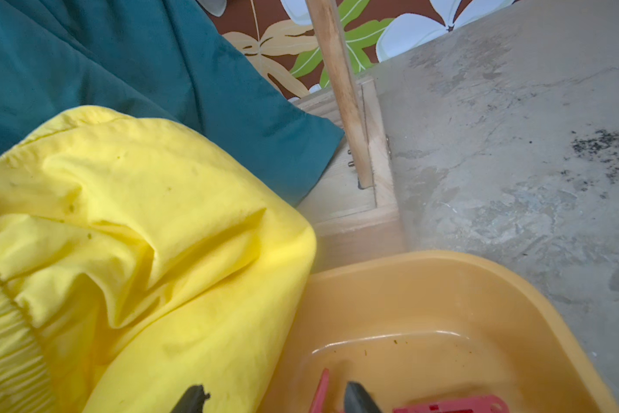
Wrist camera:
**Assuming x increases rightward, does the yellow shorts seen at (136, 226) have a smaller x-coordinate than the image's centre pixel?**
Yes.

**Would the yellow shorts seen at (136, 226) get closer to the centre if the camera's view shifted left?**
Yes.

